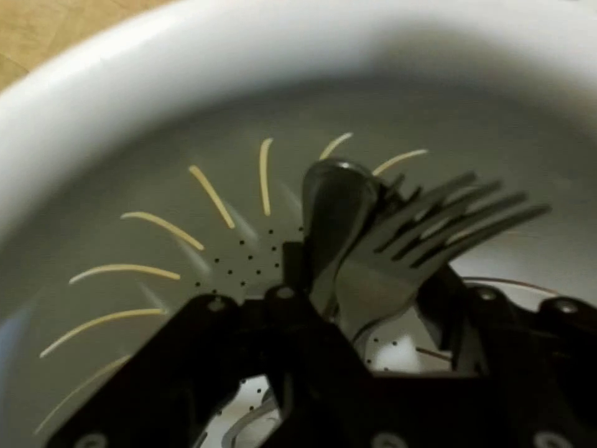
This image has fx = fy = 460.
I want to know how far point 341,409 is from the camera. Answer in mm. Digits only.
=> 77
Which one is more distant from the lens: point 483,371 or the fork at 384,270?
=> fork at 384,270
Has point 526,427 got more than 96 millimetres of space between it and the camera?
=> No.
Point 354,281 is it farther from camera than point 66,425?
=> Yes.
Checking: how far is point 4,415 from my camera right now? Answer in mm. Digits only.
=> 134
i need the depth for point 435,375
Answer in mm. Digits only.
=> 100
Q: distance between point 435,375 and the fork at 384,270? Answer in mm. Digits only.
=> 49
